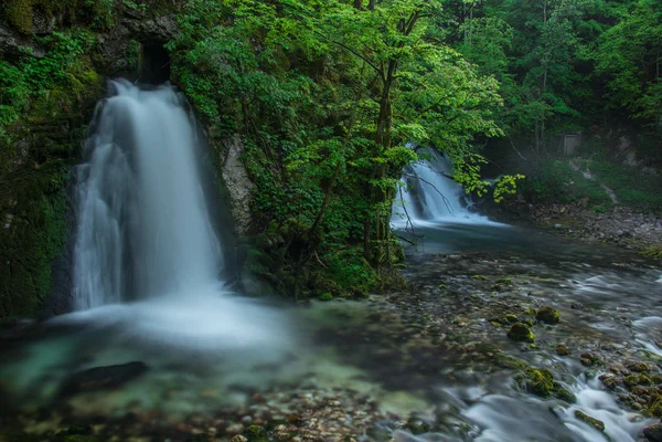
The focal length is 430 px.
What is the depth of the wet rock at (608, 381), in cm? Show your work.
Edges: (603, 373), (614, 389)
True span ≈ 23.3 cm
Apparent span = √((614 − 603)² + (389 − 373)²) = 19 px
Distance from the camera = focal length × true span / apparent span = 430 × 23.3 / 19 = 527.3 cm
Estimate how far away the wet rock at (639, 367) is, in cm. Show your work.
Edges: (626, 366), (650, 367)
True span ≈ 30.7 cm
Apparent span = √((650 − 626)² + (367 − 366)²) = 24 px
Distance from the camera = focal length × true span / apparent span = 430 × 30.7 / 24 = 550.0 cm
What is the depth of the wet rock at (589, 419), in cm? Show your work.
Edges: (574, 411), (604, 428)
True span ≈ 35.9 cm
Apparent span = √((604 − 574)² + (428 − 411)²) = 34 px
Distance from the camera = focal length × true span / apparent span = 430 × 35.9 / 34 = 454.0 cm
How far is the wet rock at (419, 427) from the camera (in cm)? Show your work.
Edges: (406, 426), (430, 426)
True span ≈ 23.2 cm
Apparent span = 430 − 406 = 24 px
Distance from the camera = focal length × true span / apparent span = 430 × 23.2 / 24 = 415.7 cm
